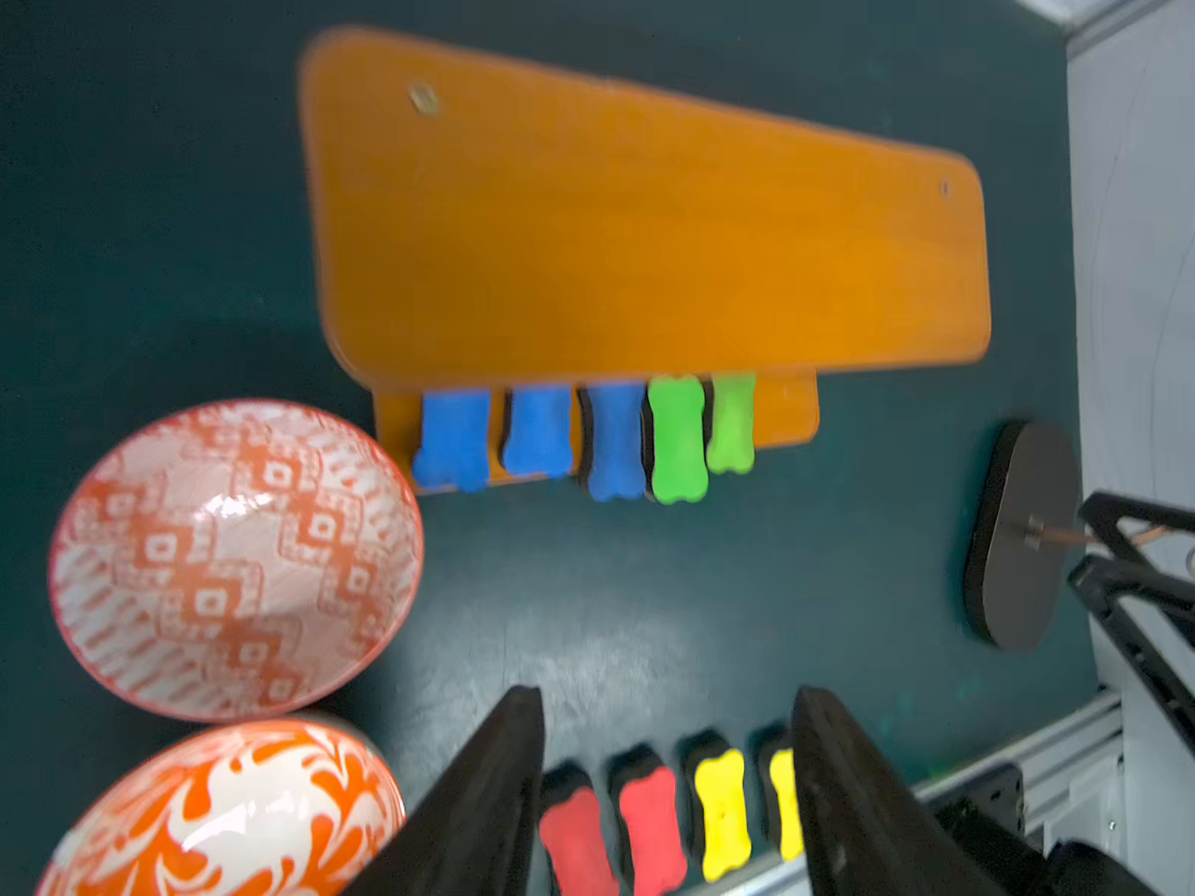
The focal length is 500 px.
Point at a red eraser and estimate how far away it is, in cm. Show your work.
Pixel: (569, 829)
Opposite edges: (549, 853), (603, 840)
Apparent span = √((603 - 549)² + (853 - 840)²) = 56 px
Actual span ≈ 3.1 cm
Depth = focal length · actual span / apparent span = 500 · 3.1 / 56 = 27.7 cm
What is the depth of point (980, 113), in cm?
49.0
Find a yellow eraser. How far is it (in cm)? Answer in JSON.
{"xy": [718, 776], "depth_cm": 32.8}
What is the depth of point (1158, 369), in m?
0.53
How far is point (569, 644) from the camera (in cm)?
30.4
